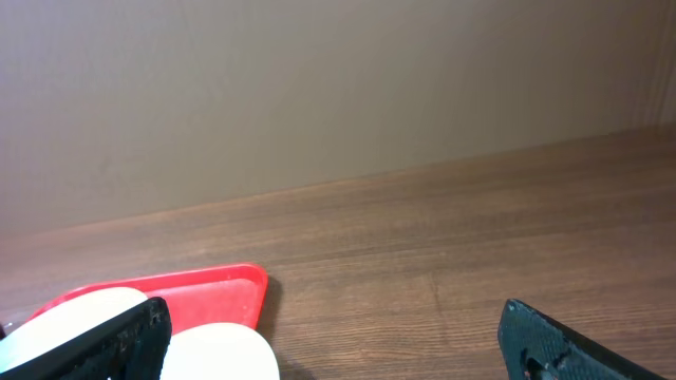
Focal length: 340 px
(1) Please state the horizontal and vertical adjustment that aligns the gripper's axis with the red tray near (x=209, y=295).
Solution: 148 mm to the left and 208 mm down
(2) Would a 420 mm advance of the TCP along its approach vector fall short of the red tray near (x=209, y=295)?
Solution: No
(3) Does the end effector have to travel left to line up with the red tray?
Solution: Yes
